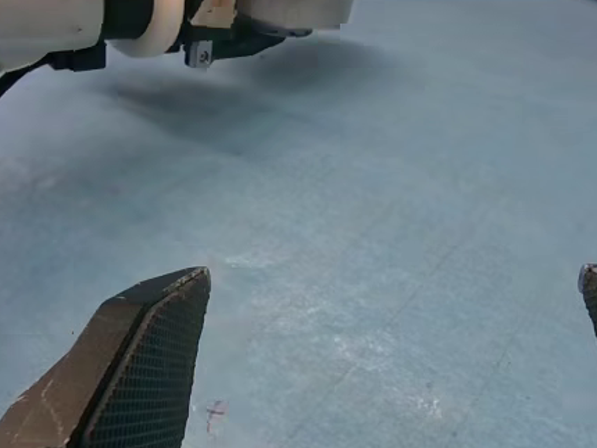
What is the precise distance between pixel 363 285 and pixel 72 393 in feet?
0.47

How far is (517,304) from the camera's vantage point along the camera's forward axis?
185 mm

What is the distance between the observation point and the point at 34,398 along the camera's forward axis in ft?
0.21

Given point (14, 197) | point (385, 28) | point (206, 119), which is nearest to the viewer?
point (14, 197)

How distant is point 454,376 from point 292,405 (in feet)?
0.16

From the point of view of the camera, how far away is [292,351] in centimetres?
17.7

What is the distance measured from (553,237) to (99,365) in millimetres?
190

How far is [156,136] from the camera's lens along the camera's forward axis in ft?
0.96

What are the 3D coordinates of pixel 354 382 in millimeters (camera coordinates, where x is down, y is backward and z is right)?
(48, -165, 17)

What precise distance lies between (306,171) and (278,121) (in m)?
0.05

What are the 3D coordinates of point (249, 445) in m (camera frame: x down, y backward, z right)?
(0.061, -0.152, -0.013)

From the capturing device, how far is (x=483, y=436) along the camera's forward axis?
0.486ft

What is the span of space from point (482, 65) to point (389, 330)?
0.23m

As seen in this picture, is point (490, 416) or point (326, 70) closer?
point (490, 416)

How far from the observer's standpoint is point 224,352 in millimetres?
178

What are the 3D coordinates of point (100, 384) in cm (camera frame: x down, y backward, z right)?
(1.9, -6.6, -2.3)

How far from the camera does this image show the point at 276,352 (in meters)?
0.18

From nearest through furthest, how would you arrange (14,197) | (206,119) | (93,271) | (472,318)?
(472,318) < (93,271) < (14,197) < (206,119)

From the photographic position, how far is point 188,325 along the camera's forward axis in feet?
0.30

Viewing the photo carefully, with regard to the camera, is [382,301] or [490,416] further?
[382,301]

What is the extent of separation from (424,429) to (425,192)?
0.381 ft

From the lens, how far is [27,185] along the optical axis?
26.0 centimetres
